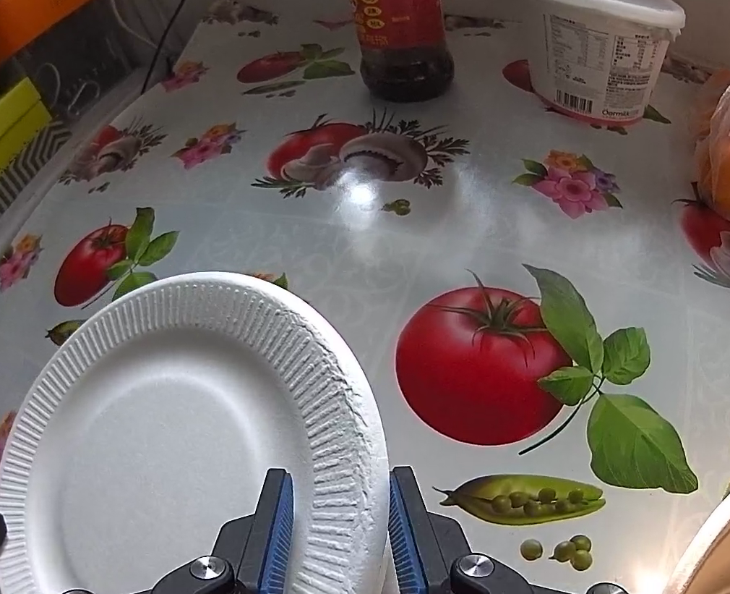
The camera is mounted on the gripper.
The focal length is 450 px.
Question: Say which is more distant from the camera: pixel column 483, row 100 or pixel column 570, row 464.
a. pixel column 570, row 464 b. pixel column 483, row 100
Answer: b.

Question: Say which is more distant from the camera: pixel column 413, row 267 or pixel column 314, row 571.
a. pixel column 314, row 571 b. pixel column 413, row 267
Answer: b.

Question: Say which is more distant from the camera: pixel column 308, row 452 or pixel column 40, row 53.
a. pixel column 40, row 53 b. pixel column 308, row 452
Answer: a.

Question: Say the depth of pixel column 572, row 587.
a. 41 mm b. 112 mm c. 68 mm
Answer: b.

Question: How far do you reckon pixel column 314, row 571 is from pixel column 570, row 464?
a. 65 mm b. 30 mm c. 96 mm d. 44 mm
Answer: c.

